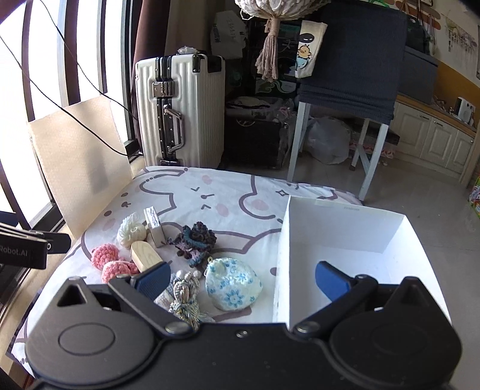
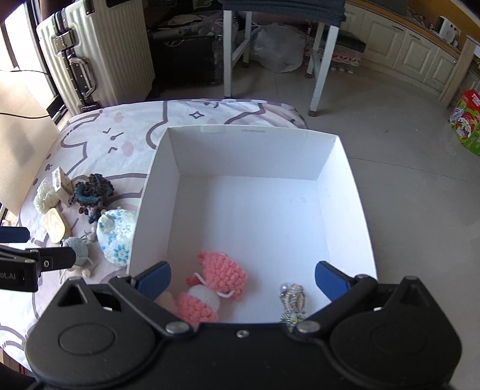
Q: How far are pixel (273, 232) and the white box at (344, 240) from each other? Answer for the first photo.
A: 160 millimetres
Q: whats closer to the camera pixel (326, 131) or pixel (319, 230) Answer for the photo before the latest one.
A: pixel (319, 230)
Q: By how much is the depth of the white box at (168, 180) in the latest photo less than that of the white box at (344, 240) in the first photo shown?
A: 114 millimetres
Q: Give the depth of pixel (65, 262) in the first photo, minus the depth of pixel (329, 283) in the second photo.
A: 269 millimetres
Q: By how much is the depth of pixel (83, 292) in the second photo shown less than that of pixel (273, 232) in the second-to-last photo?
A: 431 millimetres
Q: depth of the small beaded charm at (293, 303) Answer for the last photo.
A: 261 millimetres
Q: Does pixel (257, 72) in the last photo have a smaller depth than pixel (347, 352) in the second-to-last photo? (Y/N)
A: N
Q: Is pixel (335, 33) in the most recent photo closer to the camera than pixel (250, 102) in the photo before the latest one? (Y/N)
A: Y
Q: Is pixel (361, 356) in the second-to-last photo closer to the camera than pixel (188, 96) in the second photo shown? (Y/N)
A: Y
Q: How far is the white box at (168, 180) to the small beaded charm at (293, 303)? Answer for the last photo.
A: 253 millimetres
